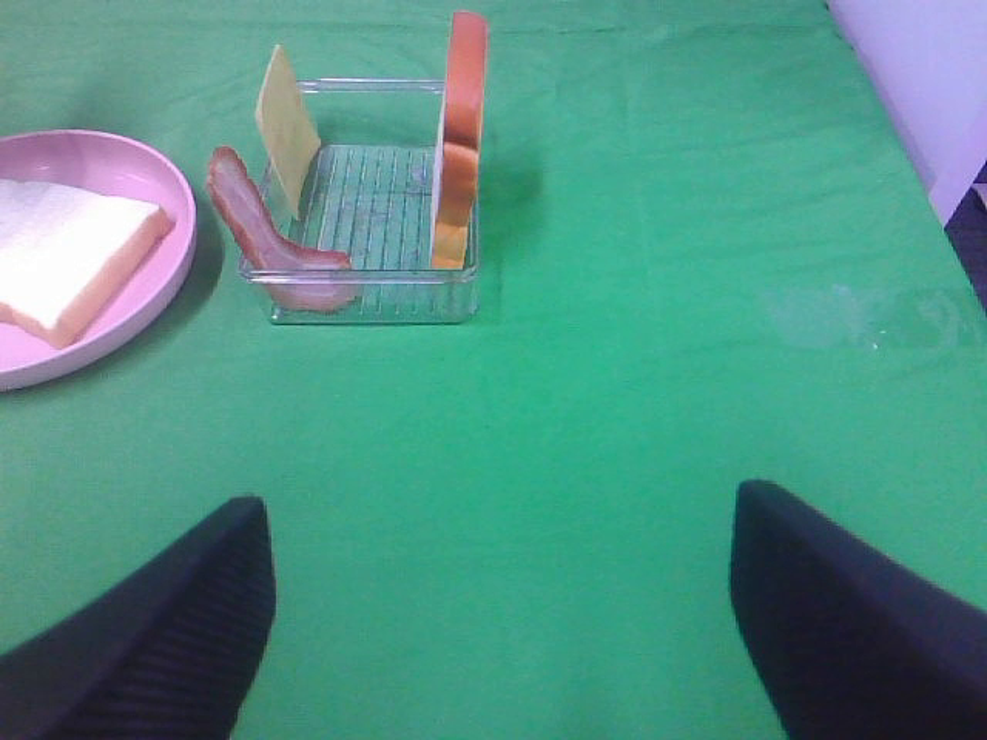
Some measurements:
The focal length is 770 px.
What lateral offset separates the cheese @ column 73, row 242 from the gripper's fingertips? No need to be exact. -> left 24 centimeters
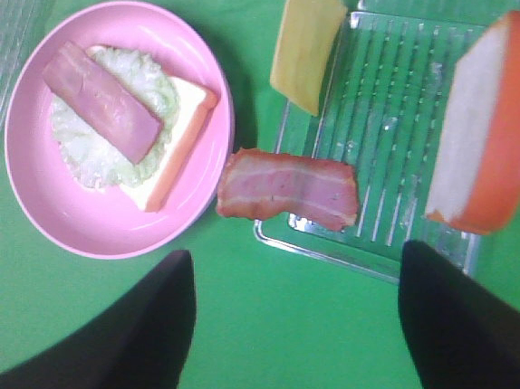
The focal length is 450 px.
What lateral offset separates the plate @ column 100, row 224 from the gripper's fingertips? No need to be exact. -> left 15 centimeters
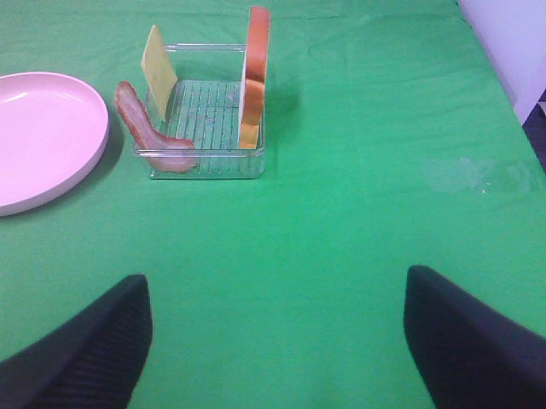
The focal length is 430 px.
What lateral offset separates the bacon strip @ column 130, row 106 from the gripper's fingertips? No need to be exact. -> left 13 centimeters
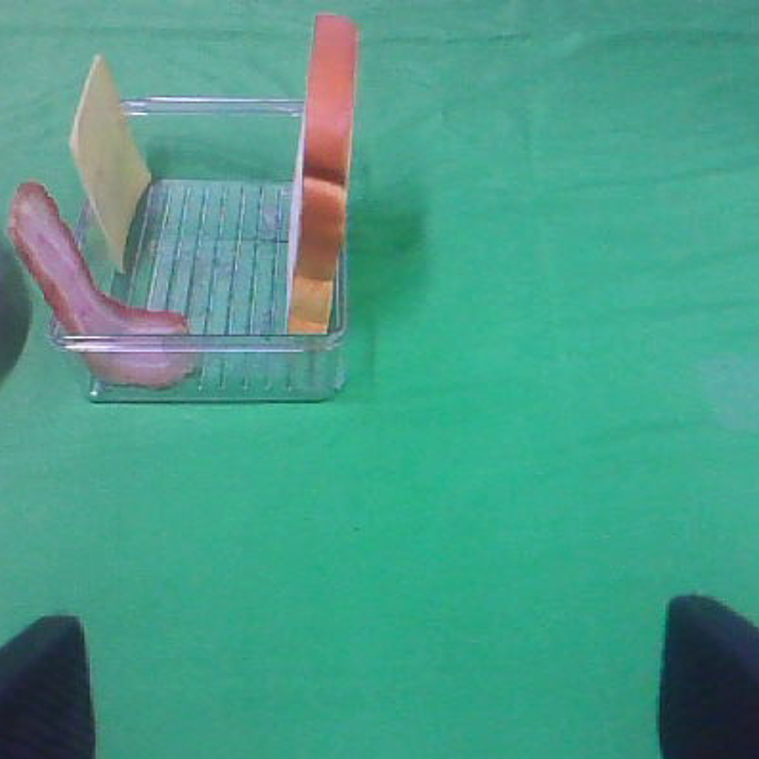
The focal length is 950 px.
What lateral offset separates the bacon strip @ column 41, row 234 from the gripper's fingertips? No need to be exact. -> left 14 centimeters
